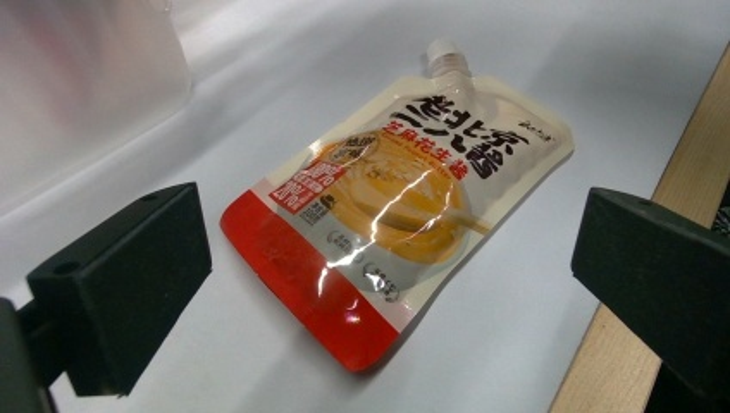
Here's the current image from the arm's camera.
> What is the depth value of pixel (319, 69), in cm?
Pixel (319, 69) sits about 22.5 cm away.
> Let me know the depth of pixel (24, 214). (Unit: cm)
That's 16.8 cm.
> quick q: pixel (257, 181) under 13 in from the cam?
Yep
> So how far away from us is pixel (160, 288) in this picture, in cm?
It's 7.1 cm away.
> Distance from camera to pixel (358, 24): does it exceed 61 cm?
Nope
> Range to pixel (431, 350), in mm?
That's 135 mm.
